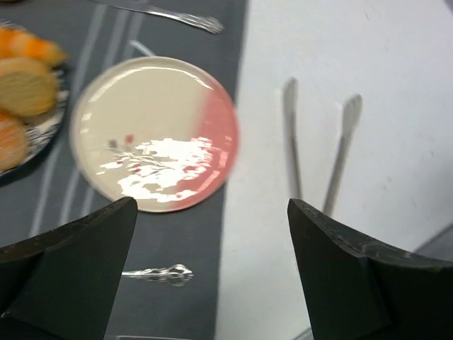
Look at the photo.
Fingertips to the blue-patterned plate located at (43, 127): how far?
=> About 0.283 m straight-line.
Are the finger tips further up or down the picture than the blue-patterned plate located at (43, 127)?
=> In the picture, the finger tips appear further down.
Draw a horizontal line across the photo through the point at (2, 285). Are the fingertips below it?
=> No.
